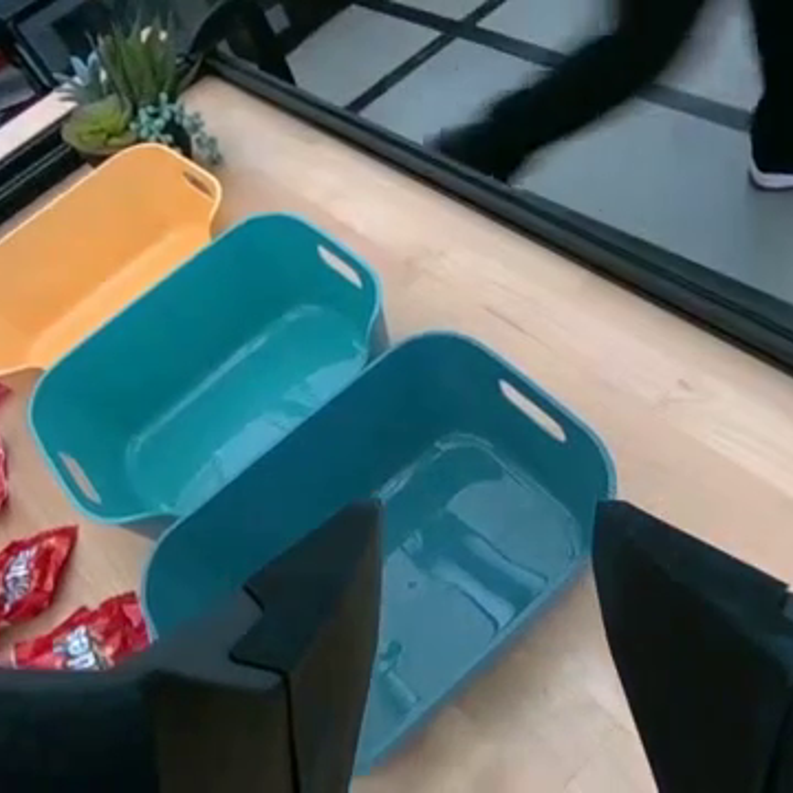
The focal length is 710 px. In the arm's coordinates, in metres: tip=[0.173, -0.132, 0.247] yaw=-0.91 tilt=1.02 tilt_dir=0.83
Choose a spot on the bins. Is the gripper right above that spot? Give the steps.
Bins: pixel (468, 606)
Where the gripper would land: (610, 780)
Gap right in the picture ≈ -0.059 m
Gap up in the picture ≈ 0.082 m
Picture right, in the arm's axes = (cos(yaw), sin(yaw)) = (cos(-0.91), sin(-0.91)) = (0.614, -0.790)
Picture up, in the arm's axes = (-sin(yaw), cos(yaw)) = (0.790, 0.614)
Move = gap right × picture right + gap up × picture up = -0.059 × (0.614, -0.790) + 0.082 × (0.790, 0.614) = (0.029, 0.097) m
Goal = tip + move = (0.173, -0.132) + (0.029, 0.097) = (0.202, -0.035) m
Length of the move = √(0.029² + 0.097²) = 0.101 m
Lined up (within 0.02 m)? 0.101 ≥ 0.02, so no
